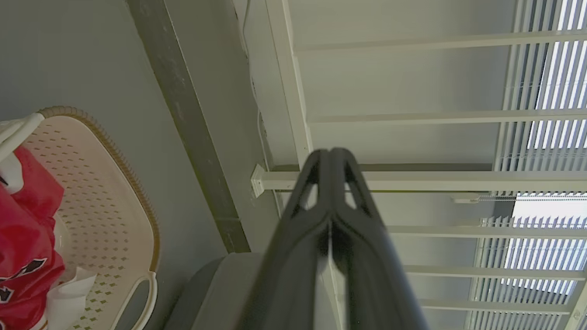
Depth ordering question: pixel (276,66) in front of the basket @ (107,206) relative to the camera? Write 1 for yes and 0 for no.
0
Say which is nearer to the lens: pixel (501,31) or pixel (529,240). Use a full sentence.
Weighing pixel (501,31) against pixel (529,240) for camera distance, the nearer is pixel (501,31).
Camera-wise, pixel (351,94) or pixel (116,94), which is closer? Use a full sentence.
When pixel (351,94) and pixel (116,94) are compared by distance to the camera, the closer is pixel (116,94).
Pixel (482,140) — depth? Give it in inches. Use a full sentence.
From where the picture was taken, pixel (482,140) is about 44.5 in away.
